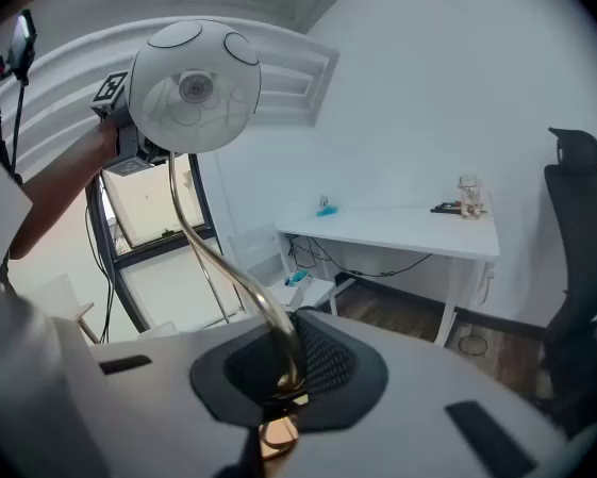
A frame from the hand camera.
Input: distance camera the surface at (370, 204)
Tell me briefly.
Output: Seen from the camera, the surface at (370, 204) lies at a depth of 112.4 cm.
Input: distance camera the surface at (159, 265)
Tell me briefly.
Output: Seen from the camera, the surface at (159, 265) lies at a depth of 115.8 cm.
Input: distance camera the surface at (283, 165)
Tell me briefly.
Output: Seen from the camera, the surface at (283, 165) lies at a depth of 117.5 cm.
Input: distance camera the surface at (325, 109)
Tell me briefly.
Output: Seen from the camera, the surface at (325, 109) lies at a depth of 110.9 cm.
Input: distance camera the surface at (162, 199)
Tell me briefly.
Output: Seen from the camera, the surface at (162, 199) lies at a depth of 115.6 cm.
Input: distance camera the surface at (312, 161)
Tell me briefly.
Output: Seen from the camera, the surface at (312, 161) lies at a depth of 130.3 cm.
